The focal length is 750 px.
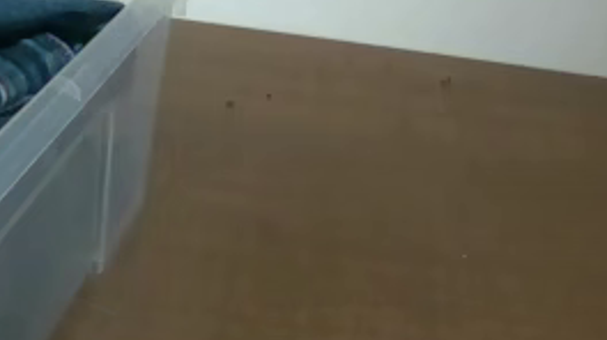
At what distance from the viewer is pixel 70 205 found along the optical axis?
275mm

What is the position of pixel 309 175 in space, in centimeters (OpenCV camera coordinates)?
(0.3, 0.3, 45.0)

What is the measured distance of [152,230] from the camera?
387 mm

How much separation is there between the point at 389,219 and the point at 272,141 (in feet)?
0.318

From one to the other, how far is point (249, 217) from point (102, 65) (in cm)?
17.7

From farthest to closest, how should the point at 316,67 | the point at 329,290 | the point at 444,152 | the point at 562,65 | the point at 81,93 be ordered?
the point at 562,65, the point at 316,67, the point at 444,152, the point at 329,290, the point at 81,93

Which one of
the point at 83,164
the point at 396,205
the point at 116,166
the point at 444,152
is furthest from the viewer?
the point at 444,152

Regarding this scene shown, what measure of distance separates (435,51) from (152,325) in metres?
0.386

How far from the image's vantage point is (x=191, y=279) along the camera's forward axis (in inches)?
14.25

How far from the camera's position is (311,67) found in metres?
0.578

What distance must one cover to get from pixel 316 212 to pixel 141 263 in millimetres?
105

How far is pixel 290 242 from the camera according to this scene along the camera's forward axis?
0.395m

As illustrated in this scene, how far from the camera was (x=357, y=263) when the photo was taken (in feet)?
1.280

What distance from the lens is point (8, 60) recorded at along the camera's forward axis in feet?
0.849

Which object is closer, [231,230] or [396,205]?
[231,230]

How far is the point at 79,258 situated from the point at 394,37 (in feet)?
1.247

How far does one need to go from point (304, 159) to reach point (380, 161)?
0.049m

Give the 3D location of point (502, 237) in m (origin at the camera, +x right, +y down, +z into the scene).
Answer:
(0.110, 0.037, 0.426)

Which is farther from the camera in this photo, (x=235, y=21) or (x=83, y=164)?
(x=235, y=21)

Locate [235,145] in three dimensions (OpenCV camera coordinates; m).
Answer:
(-0.043, -0.016, 0.466)

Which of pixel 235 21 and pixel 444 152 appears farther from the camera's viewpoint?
pixel 235 21

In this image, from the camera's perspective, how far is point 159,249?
0.376m

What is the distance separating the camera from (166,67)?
54.6 cm
